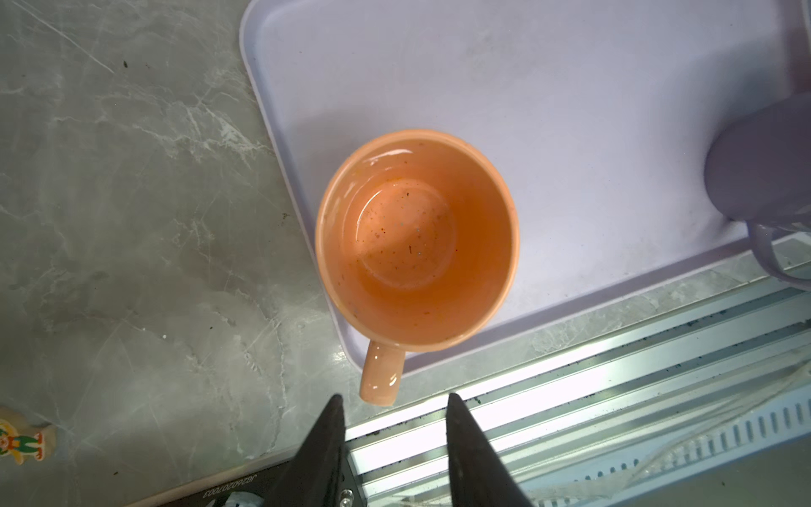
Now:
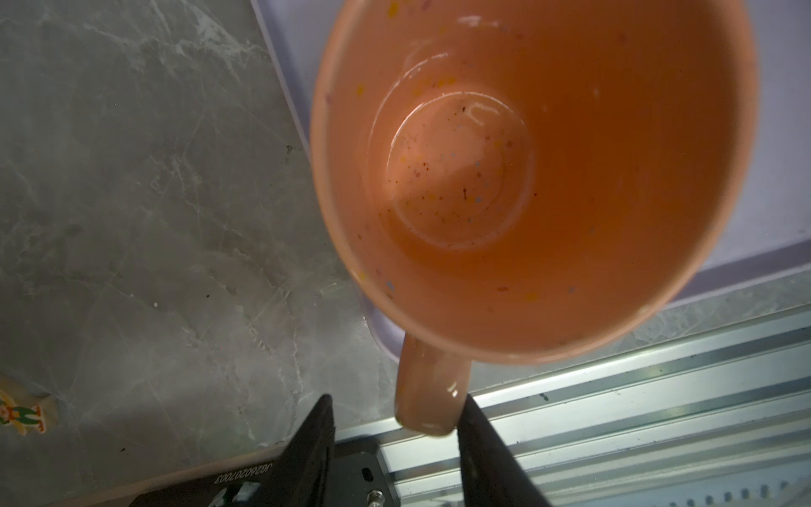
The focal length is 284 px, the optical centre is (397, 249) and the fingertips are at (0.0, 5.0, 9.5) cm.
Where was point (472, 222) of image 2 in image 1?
[415, 268]
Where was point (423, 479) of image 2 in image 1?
[385, 479]
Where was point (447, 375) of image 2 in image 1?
[391, 366]
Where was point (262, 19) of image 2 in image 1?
[272, 132]
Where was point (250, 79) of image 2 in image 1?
[258, 167]
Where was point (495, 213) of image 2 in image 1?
[430, 263]
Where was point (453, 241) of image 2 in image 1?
[403, 282]
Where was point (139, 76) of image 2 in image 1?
[172, 161]
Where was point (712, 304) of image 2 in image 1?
[581, 323]
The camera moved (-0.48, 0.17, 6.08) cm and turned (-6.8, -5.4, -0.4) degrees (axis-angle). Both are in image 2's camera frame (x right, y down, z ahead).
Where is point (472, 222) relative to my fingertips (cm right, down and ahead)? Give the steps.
Match in image 1: (415, 268)
Lens distortion: small
Corrected for the turn = (415, 268) rotated by (6.8, 5.4, 0.4) degrees = (442, 234)
Disparity in x = 442 − 472 = -30 px
Pixels from centre = 442 − 397 = 45 px
Depth = (focal length × move right − pixels from centre × move ahead) / disparity = (284 × (-0.48) − 45 × 6.08) / (-30) = (-136.32 − 273.6) / (-30) = -409.92 / (-30) = 13.7 cm
Right of the camera = (x − centre x) × depth / focal length = (472 − 397) × 13.7 / 284 = 3.6 cm
Down from the camera = (y − centre y) × depth / focal length = (222 − 249) × 13.7 / 284 = -1.3 cm
From the fingertips = (right, down, depth) − fingertips = (3.6, -1.3, 13.7) − (0.0, 5.0, 9.5) = (3.6, -6.3, 4.2) cm
Between the fingers? no
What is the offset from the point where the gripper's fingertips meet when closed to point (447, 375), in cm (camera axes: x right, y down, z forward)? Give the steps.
Match in image 1: (391, 366)
Lens distortion: small, but non-square pixels can throw off triangulation
Estimated depth ≈ 8.0 cm
Right of the camera ≈ 1.4 cm
Down from the camera ≈ 3.3 cm
From the fingertips = (right, down, depth) − fingertips = (1.4, 3.3, 8.0) − (0.0, 5.0, 9.5) = (1.4, -1.7, -1.5) cm
Between the fingers? no
